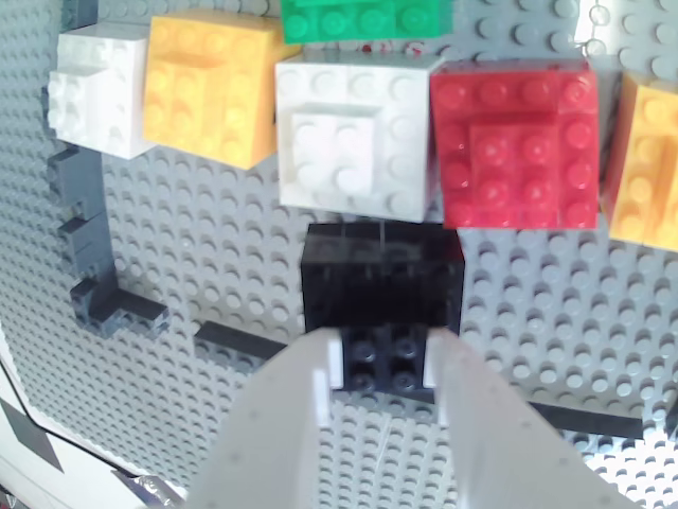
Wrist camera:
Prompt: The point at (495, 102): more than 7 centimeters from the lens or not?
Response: yes

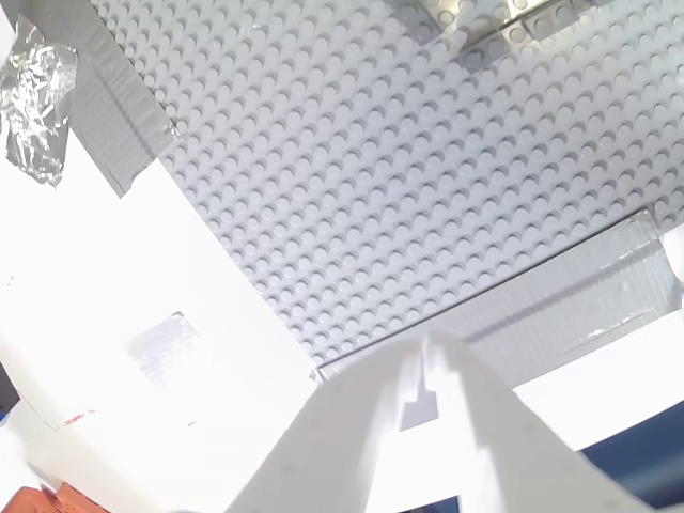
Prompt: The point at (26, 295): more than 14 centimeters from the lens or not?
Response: yes

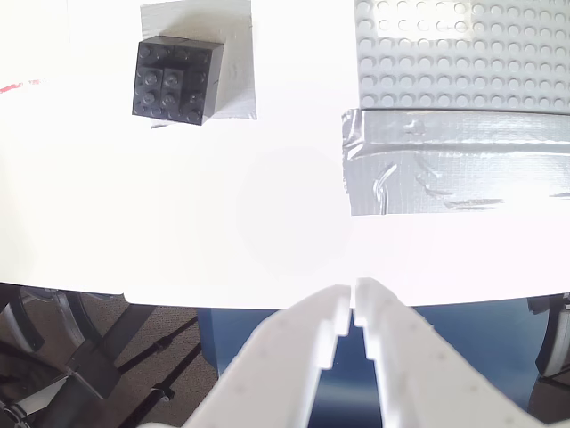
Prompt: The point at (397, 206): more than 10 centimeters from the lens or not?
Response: yes

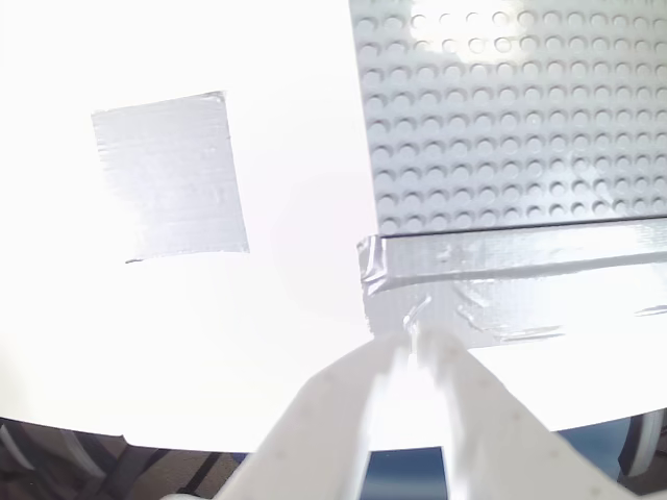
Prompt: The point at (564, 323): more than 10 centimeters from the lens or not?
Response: yes

